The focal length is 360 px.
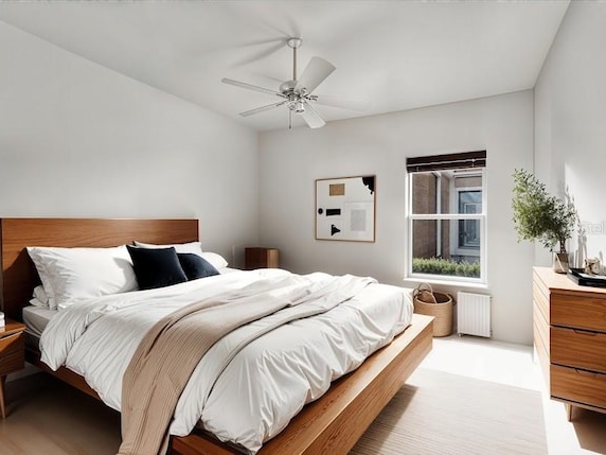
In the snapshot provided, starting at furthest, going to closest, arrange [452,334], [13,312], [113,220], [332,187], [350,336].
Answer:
1. [332,187]
2. [452,334]
3. [113,220]
4. [13,312]
5. [350,336]

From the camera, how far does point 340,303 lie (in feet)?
8.24

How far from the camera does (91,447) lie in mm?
2103

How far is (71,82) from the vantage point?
316 centimetres

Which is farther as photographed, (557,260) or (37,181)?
(37,181)

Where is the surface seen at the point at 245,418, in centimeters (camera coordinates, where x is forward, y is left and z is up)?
(143, 23, -75)

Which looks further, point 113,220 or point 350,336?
point 113,220

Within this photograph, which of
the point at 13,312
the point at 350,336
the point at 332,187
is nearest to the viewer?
the point at 350,336

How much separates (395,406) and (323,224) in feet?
9.34

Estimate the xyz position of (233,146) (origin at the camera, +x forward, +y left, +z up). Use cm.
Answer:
(502, 95, 111)

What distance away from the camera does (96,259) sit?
2.92 m

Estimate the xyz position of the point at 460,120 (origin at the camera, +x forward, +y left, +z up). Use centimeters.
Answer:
(407, -179, 122)

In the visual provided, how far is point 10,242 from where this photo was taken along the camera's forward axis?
9.07ft

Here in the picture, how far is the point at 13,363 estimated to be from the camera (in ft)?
7.72

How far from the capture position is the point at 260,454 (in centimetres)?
144

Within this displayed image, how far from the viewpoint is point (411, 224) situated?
451 cm

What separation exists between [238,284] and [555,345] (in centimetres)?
221

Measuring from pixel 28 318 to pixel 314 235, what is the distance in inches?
129

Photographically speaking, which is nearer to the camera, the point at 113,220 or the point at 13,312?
the point at 13,312

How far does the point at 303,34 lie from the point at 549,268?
2.58 metres

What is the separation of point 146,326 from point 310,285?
1.26 m

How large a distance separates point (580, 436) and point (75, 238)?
3.89 m

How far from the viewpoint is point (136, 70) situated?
11.3 feet
